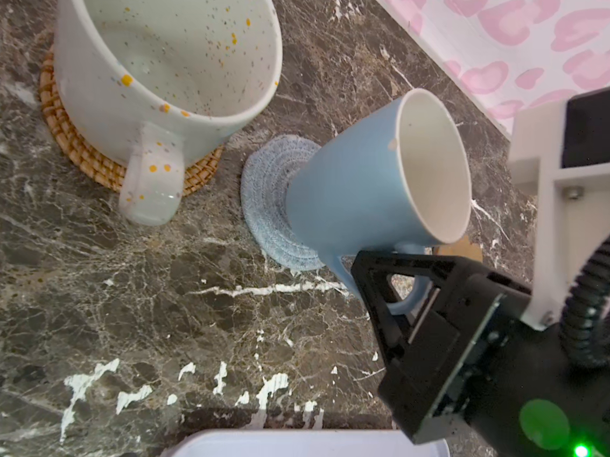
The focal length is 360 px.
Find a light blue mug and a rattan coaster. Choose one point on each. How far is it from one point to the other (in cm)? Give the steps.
Light blue mug: at (378, 192), depth ≈ 18.9 cm
Rattan coaster: at (91, 161), depth ≈ 20.7 cm
Difference across the image ≈ 16.2 cm
Depth difference = 20.7 - 18.9 = 1.8 cm
Distance = sqrt(difference across the image^2 + depth difference^2) = sqrt(16.2^2 + 1.8^2) = 16.3 cm
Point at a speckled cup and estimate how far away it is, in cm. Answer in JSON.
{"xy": [170, 44], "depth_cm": 21.8}
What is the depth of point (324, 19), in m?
0.339
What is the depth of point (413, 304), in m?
0.204
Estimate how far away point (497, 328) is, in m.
0.134
